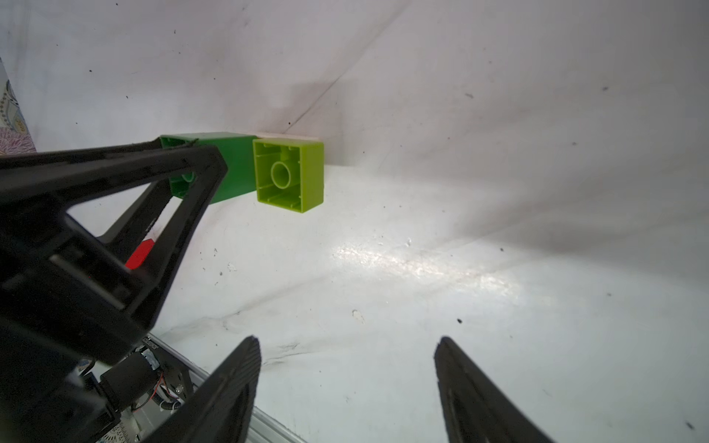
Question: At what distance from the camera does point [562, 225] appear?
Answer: 10.9 centimetres

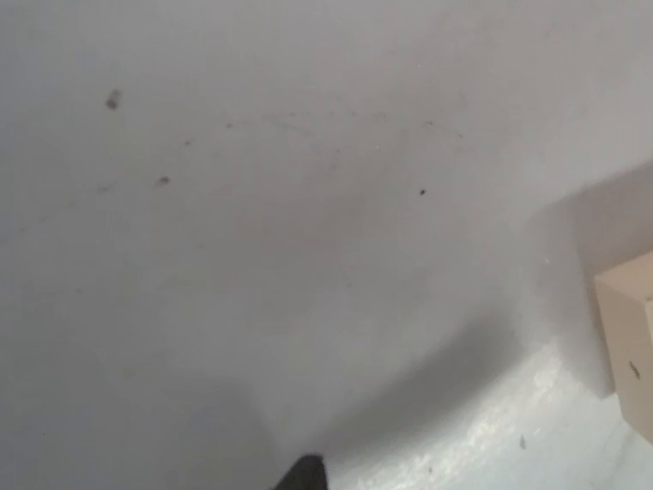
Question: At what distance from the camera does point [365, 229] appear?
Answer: 10.8 centimetres

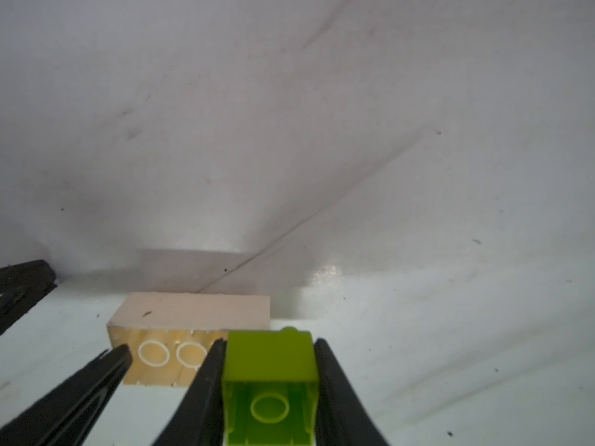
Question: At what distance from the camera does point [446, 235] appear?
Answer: 11.0 centimetres

